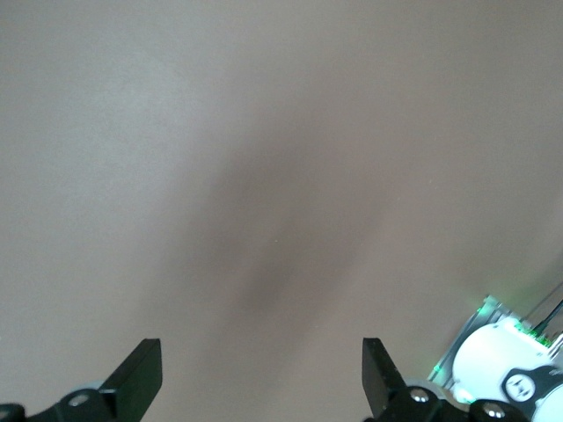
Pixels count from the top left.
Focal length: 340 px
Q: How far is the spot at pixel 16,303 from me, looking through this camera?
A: approx. 15.8 inches
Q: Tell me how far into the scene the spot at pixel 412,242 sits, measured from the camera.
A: approx. 21.4 inches
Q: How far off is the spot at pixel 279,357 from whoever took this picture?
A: approx. 20.5 inches
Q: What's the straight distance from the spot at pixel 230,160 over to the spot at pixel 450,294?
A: approx. 17.4 inches
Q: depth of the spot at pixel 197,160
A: approx. 16.8 inches
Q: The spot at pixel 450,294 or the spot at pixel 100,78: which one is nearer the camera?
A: the spot at pixel 100,78
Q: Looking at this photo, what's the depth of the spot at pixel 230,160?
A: approx. 17.2 inches
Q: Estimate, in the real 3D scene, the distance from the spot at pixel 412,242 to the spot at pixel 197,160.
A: approx. 13.9 inches
